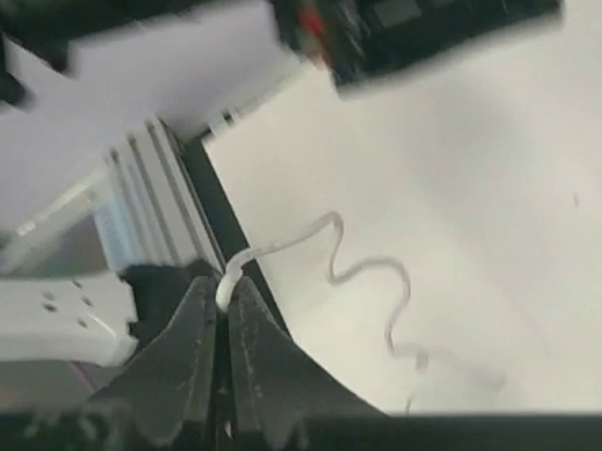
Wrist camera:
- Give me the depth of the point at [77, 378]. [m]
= 0.690
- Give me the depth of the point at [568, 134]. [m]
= 0.576
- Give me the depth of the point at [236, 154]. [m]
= 0.716
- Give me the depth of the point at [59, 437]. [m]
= 0.032
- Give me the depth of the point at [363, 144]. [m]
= 0.655
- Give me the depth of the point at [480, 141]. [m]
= 0.606
